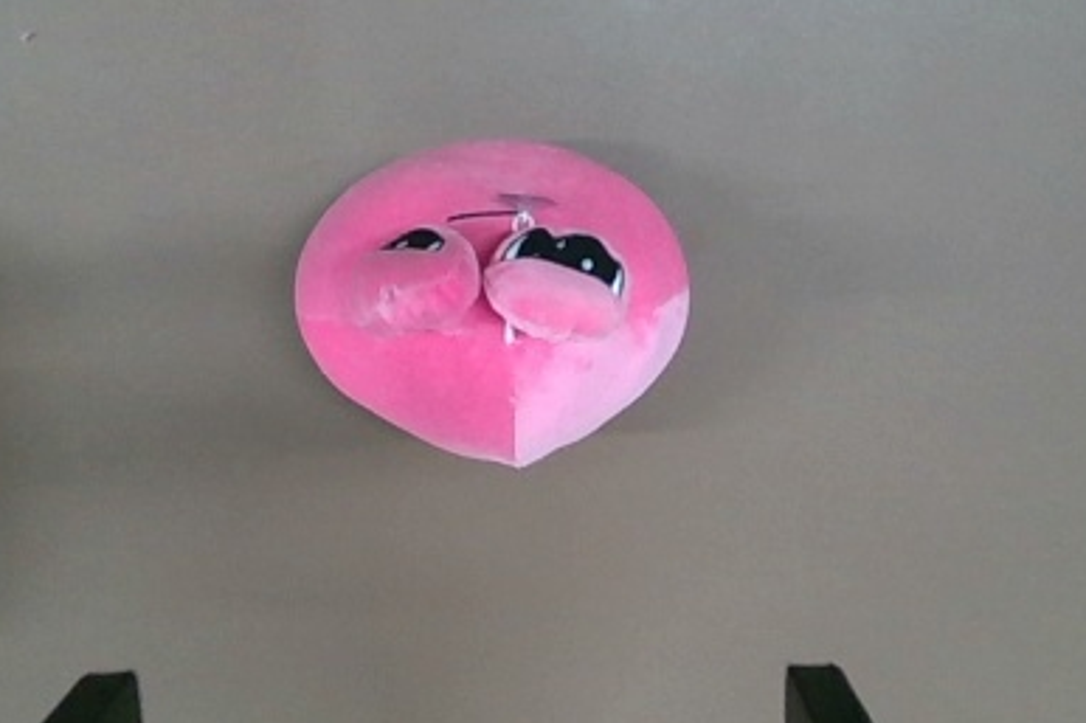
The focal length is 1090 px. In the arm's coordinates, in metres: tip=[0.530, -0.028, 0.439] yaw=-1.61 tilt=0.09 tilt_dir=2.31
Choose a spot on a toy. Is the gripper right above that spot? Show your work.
Toy: at (490, 291)
Going straight down, the gripper lands at: (545, 322)
Error right in the picture: about -0.021 m
Error up in the picture: about 0.011 m
Picture right, in the arm's axes = (cos(yaw), sin(yaw)) = (cos(-1.61), sin(-1.61)) = (-0.039, -0.999)
Picture up, in the arm's axes = (-sin(yaw), cos(yaw)) = (0.999, -0.039)
Move = error right * picture right + error up * picture up = -0.021 * (-0.039, -0.999) + 0.011 * (0.999, -0.039) = (0.012, 0.021) m
New position = tip + move = (0.530, -0.028) + (0.012, 0.021) = (0.542, -0.007) m
Length of the move = sqrt(0.012^2 + 0.021^2) = 0.024 m
Lined up (within 0.02 m)? 0.024 >= 0.02, so no
